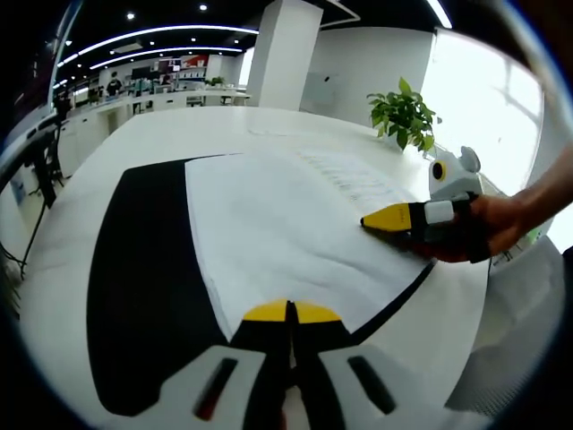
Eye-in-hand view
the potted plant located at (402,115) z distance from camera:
0.672 m
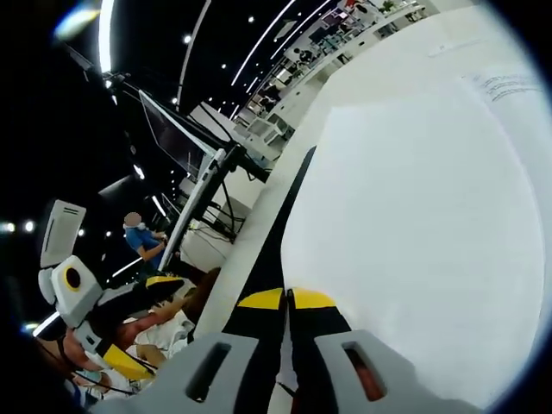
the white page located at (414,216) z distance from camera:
0.099 m
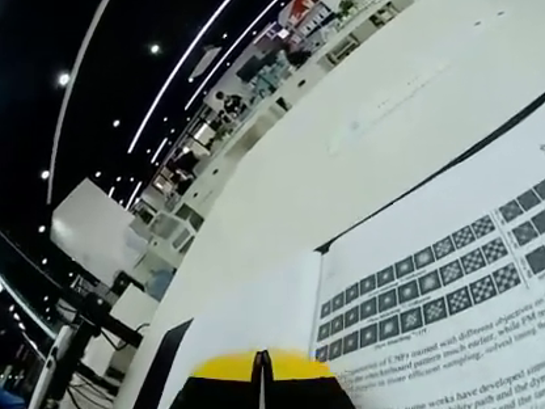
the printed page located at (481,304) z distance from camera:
0.070 m
